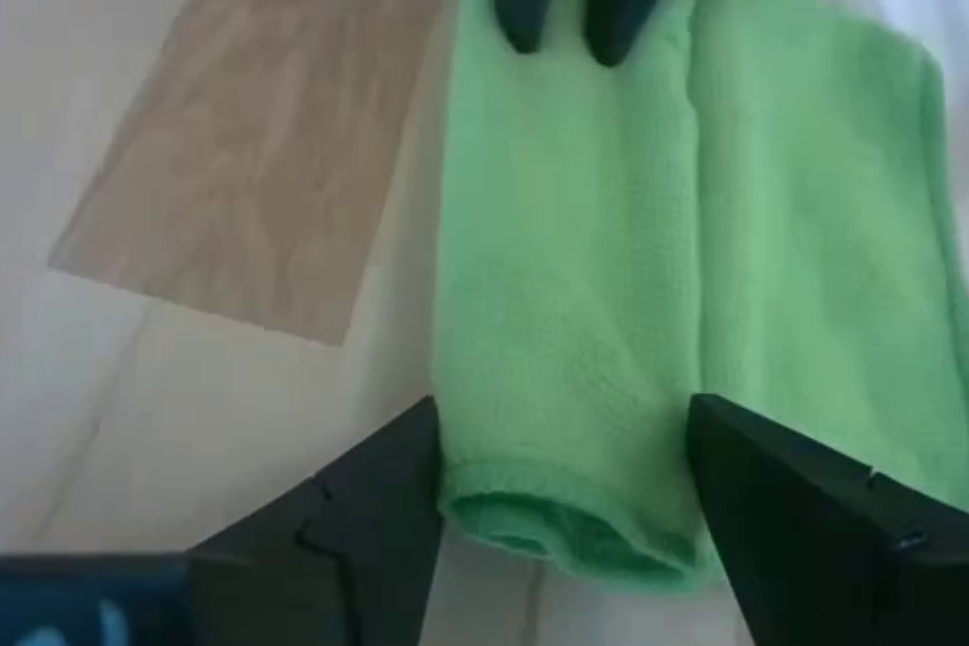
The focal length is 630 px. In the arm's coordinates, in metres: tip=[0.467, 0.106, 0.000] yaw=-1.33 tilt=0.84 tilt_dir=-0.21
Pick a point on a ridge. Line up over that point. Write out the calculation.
Ridge: pixel (566, 347)
Where the gripper would land: (565, 415)
Gap right in the picture ≈ 0.001 m
Gap up in the picture ≈ 0.013 m
Picture right, in the arm's axes = (cos(yaw), sin(yaw)) = (cos(-1.33), sin(-1.33)) = (0.238, -0.971)
Picture up, in the arm's axes = (-sin(yaw), cos(yaw)) = (0.971, 0.238)
Move = gap right × picture right + gap up × picture up = 0.001 × (0.238, -0.971) + 0.013 × (0.971, 0.238) = (0.013, 0.002) m
Target = tip + move = (0.467, 0.106) + (0.013, 0.002) = (0.480, 0.108) m
Distance to move = √(0.013² + 0.002²) = 0.013 m
Lined up to begin with (within 0.02 m)? 0.013 < 0.02, so yes
